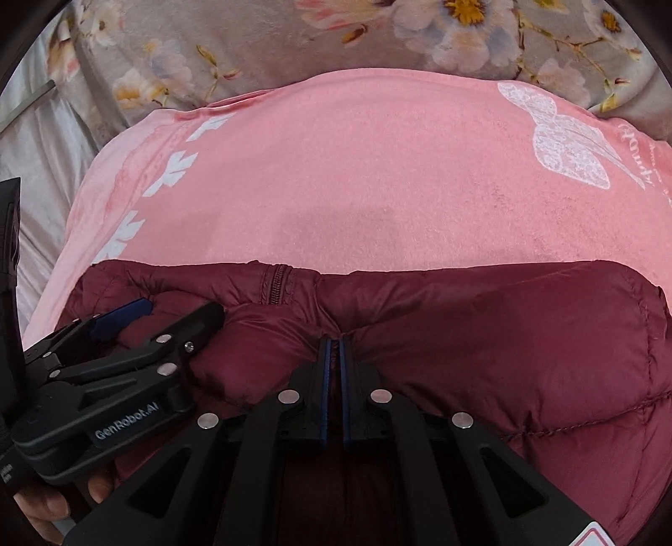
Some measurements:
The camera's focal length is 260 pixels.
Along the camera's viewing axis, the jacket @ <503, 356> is 3.2 inches out.
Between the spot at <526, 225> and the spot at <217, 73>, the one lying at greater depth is the spot at <217, 73>.
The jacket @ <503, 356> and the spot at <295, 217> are 7.1 inches apart.
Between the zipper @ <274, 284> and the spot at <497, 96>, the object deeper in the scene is the spot at <497, 96>.
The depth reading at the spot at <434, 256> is 6.1 inches.
